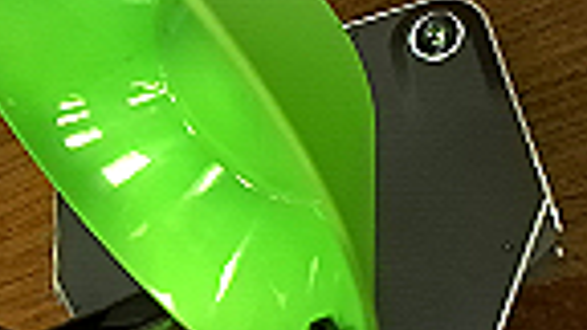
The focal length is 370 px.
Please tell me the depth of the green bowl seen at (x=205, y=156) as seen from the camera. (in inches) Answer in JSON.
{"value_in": 8.0}
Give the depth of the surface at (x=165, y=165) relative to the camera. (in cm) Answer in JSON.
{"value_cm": 20.0}
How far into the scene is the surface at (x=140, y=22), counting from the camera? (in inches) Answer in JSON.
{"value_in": 6.7}
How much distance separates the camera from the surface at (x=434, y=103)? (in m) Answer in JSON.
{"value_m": 0.408}
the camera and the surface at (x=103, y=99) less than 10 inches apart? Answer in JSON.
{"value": true}
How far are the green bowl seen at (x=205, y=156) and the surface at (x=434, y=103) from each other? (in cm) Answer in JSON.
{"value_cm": 29.4}
